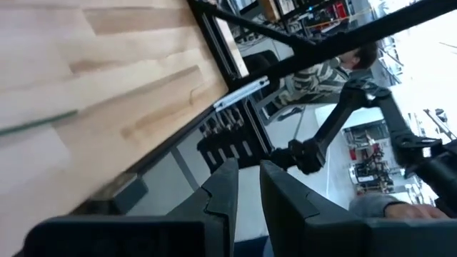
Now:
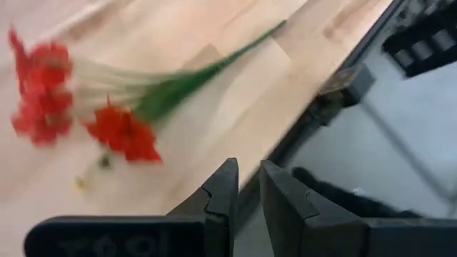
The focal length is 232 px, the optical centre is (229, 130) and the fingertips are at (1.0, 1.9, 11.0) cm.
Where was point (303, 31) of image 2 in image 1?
[98, 125]
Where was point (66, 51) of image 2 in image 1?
out of view
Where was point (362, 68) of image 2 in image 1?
[135, 180]
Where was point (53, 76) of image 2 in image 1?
out of view
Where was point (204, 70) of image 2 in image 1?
out of view
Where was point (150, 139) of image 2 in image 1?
out of view
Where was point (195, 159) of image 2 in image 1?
out of view
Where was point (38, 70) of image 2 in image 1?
out of view
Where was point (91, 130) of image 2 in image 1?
out of view
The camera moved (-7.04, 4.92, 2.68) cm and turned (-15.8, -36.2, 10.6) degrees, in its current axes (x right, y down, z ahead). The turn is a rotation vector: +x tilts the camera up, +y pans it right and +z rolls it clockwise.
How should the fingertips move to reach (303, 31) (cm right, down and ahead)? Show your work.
Same point in image 1: (98, 125)
Lens distortion: small
Without the rotation = (98, 125) rotated by (15.8, 36.2, -10.6) degrees = (250, 71)
Shift in x = 250 − 303 = -53 px
Pixels from centre = 250 − 229 = 21 px
Depth = (focal length × move right − pixels from centre × move ahead) / shift = (232 × (-7.04) − 21 × 2.68) / (-53) = (-1633.28 − 56.28) / (-53) = -1689.56 / (-53) = 31.9 cm
Right of the camera ≈ 10.2 cm
Down from the camera ≈ -13.8 cm
Offset = (right, down, depth) − fingertips = (10.2, -13.8, 31.9) − (1.0, 1.9, 11.0) = (9.2, -15.7, 20.9) cm
Between the fingers? no
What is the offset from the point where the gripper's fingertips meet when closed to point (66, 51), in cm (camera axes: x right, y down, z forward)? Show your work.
Same point in image 1: out of view, so can't triangulate
Estimated depth ≈ 20.5 cm
Right of the camera ≈ -14.6 cm
Down from the camera ≈ -7.0 cm
Offset = (right, down, depth) − fingertips = (-14.6, -7.0, 20.5) − (1.0, 1.9, 11.0) = (-15.6, -8.9, 9.5) cm
Between the fingers? no
